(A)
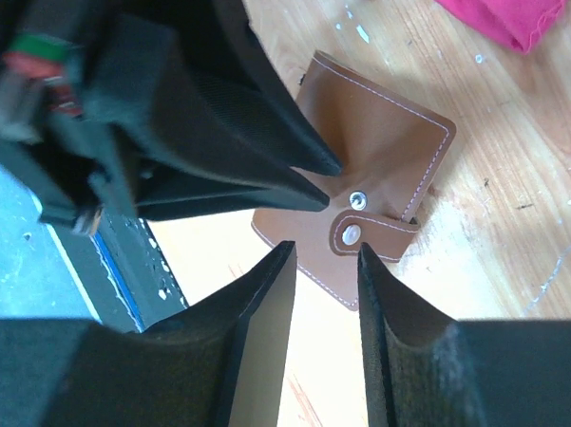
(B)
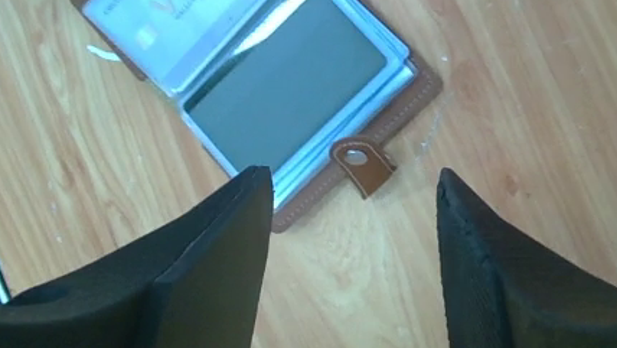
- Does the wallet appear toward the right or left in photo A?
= right
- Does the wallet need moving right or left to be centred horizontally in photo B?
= right
